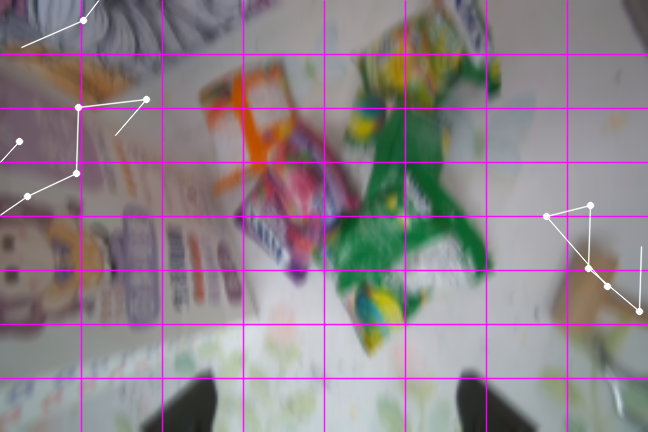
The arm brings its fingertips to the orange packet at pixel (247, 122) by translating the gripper 4.4 inches left, 2.7 inches up and 11.9 inches forward.
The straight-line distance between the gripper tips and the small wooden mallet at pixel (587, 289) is 10.4 inches.
